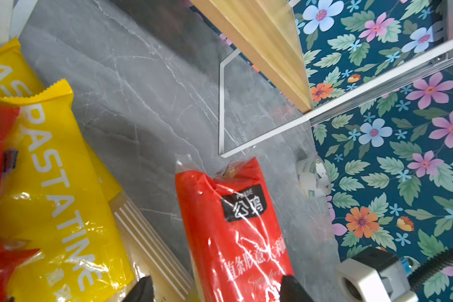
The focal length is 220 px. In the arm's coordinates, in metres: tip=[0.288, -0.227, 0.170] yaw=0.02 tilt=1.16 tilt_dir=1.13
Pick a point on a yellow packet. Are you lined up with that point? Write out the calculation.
Yellow packet: pixel (51, 211)
Spot straight below the gripper: (104, 291)
Gap right in the picture ~ -0.049 m
Gap up in the picture ~ 0.047 m
Picture right, in the arm's axes = (cos(yaw), sin(yaw)) = (cos(0.02), sin(0.02)) = (1.000, 0.020)
Picture up, in the arm's axes = (-sin(yaw), cos(yaw)) = (-0.020, 1.000)
Move = gap right * picture right + gap up * picture up = -0.049 * (1.000, 0.020) + 0.047 * (-0.020, 1.000) = (-0.050, 0.046) m
Target = tip + move = (0.288, -0.227) + (-0.050, 0.046) = (0.238, -0.181) m
Distance to move = sqrt((-0.050)**2 + 0.046**2) = 0.068 m
Lined up (within 0.02 m)? 0.068 >= 0.02, so no
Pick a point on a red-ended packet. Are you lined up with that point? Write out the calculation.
Red-ended packet: pixel (241, 263)
Spot straight below the gripper: (104, 291)
Gap right in the picture ~ 0.065 m
Gap up in the picture ~ 0.017 m
Picture right, in the arm's axes = (cos(yaw), sin(yaw)) = (cos(0.02), sin(0.02)) = (1.000, 0.020)
Picture up, in the arm's axes = (-sin(yaw), cos(yaw)) = (-0.020, 1.000)
Move = gap right * picture right + gap up * picture up = 0.065 * (1.000, 0.020) + 0.017 * (-0.020, 1.000) = (0.065, 0.018) m
Target = tip + move = (0.288, -0.227) + (0.065, 0.018) = (0.353, -0.209) m
Distance to move = sqrt(0.065**2 + 0.018**2) = 0.067 m
Lined up (within 0.02 m)? 0.067 >= 0.02, so no
